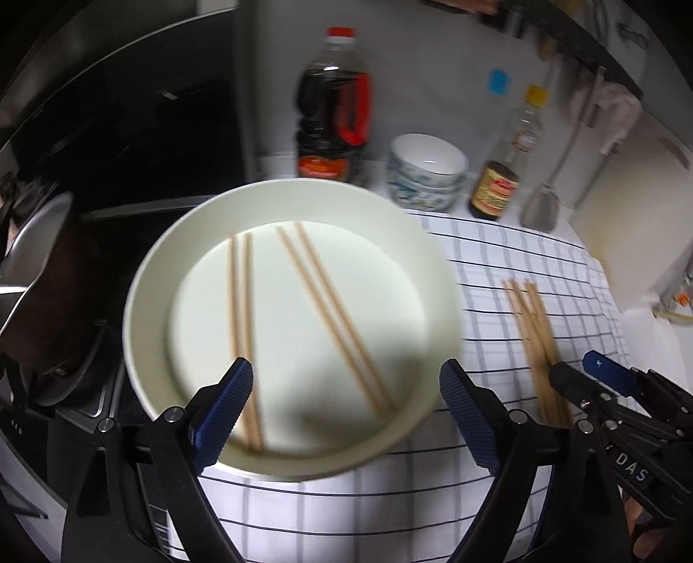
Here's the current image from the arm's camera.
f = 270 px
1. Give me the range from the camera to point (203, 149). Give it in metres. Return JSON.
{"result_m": 0.302}
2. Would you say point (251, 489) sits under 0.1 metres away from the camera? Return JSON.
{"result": false}
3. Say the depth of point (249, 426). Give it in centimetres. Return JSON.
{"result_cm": 18.2}
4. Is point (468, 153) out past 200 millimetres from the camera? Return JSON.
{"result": true}
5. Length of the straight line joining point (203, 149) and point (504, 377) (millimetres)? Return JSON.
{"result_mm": 492}
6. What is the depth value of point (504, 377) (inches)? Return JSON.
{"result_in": 10.0}
